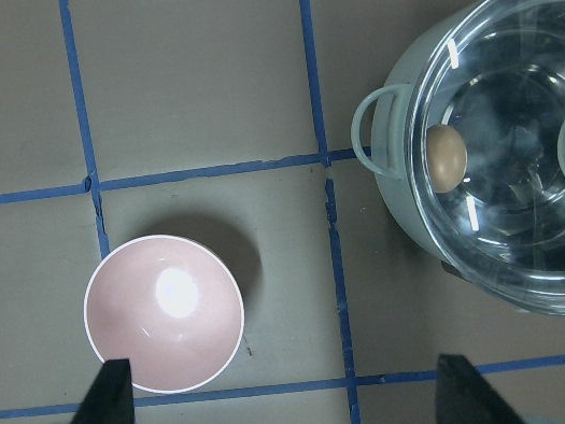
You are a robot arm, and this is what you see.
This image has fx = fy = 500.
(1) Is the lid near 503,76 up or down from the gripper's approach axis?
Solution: In the gripper's own frame, the vertical direction toward the lid near 503,76 is up.
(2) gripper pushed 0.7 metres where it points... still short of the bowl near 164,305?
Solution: No
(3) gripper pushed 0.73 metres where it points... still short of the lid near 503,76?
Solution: No
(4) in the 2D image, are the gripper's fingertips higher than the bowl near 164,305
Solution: No.
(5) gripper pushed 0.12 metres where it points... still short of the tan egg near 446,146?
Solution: Yes
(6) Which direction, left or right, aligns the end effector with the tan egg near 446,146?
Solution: I'd say right.
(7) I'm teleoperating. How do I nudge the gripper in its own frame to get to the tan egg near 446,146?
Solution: The gripper should go 0.157 metres to the right, 0.065 metres up and 0.269 metres forward.
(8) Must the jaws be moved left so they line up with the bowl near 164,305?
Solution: Yes
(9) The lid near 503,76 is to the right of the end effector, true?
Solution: Yes
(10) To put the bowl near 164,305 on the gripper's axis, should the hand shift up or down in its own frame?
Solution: To aim directly at the bowl near 164,305, the end effector must shift, in its own frame, down.
